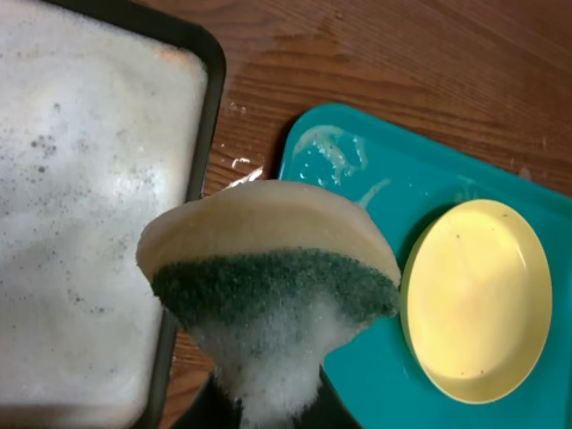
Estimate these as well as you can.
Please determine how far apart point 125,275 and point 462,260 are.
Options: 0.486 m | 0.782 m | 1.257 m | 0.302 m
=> 0.302 m
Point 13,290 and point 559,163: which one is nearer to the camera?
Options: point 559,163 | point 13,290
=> point 13,290
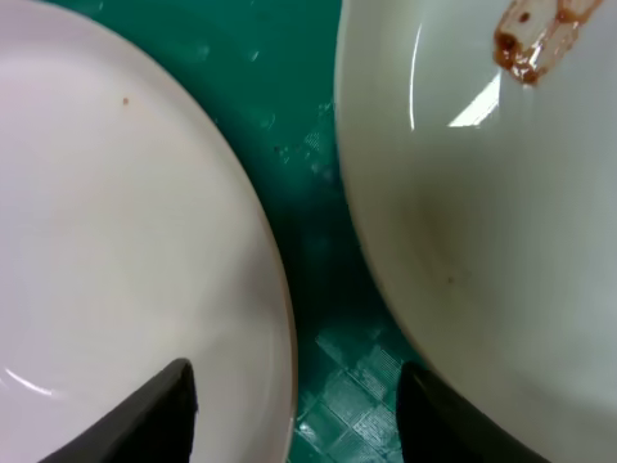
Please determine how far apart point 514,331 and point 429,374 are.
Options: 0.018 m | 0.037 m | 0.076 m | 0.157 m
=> 0.037 m
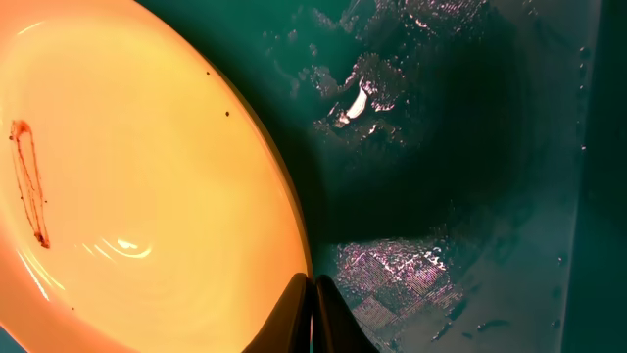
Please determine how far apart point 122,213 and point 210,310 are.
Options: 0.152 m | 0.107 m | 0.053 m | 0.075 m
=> 0.053 m
